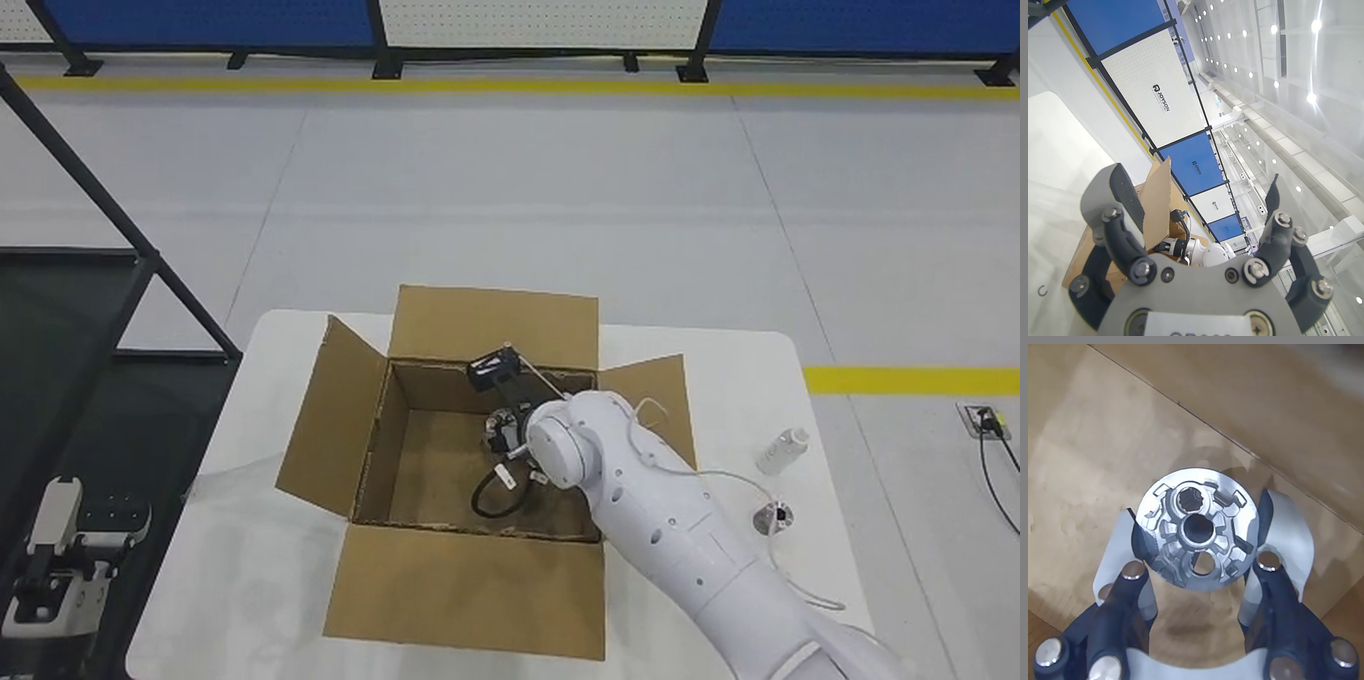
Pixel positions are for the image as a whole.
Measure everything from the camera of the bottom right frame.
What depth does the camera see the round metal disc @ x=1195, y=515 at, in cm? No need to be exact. 11
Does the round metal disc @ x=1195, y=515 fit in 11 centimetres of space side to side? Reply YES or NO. YES.
